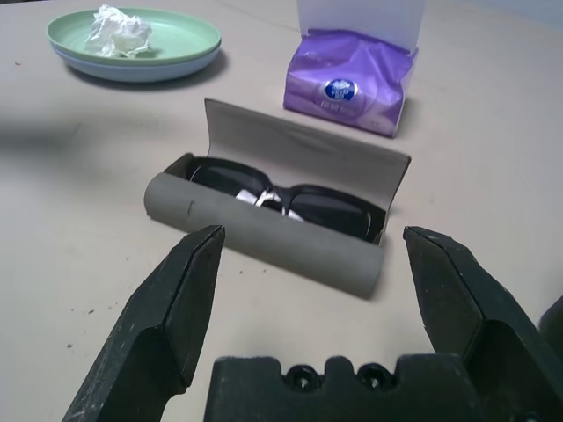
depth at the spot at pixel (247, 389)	2.3 in
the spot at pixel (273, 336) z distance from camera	6.9 in
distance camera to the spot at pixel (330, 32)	13.1 in
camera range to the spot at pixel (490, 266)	8.9 in
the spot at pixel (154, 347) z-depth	3.0 in
